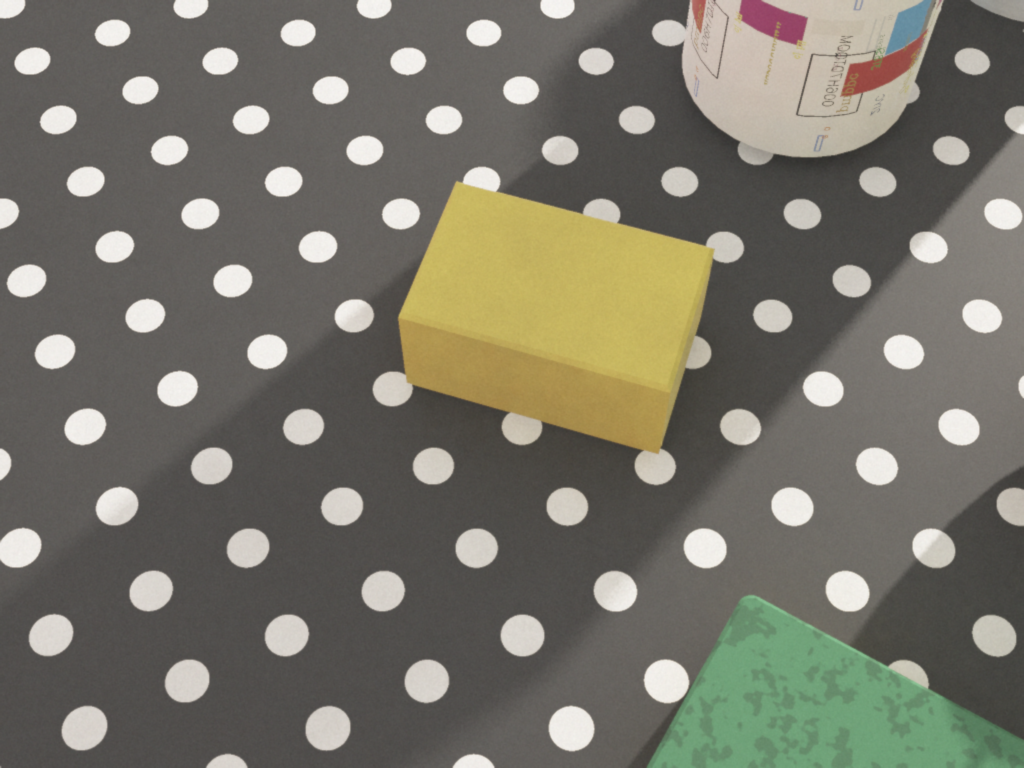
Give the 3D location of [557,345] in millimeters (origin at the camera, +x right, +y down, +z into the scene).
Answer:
(11, -9, 341)

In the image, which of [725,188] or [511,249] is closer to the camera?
[511,249]

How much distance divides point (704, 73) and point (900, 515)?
13.1 centimetres

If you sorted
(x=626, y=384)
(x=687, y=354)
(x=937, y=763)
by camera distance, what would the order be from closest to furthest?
1. (x=937, y=763)
2. (x=626, y=384)
3. (x=687, y=354)

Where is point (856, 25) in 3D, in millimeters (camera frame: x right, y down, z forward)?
(84, -88, 358)

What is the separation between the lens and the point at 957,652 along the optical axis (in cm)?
33.9

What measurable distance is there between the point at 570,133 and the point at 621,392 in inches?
4.05

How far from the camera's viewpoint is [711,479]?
0.361 m

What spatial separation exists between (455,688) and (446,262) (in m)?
0.100

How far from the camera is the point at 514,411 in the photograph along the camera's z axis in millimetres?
368

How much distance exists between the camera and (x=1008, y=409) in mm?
370

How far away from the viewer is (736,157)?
1.345 ft

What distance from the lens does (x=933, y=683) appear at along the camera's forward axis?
335 millimetres

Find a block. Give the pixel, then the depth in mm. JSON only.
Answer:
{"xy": [555, 315], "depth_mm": 345}

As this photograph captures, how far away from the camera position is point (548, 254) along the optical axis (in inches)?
13.91

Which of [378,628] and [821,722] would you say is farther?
[378,628]

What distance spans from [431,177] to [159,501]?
11.8cm

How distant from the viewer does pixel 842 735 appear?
0.990ft
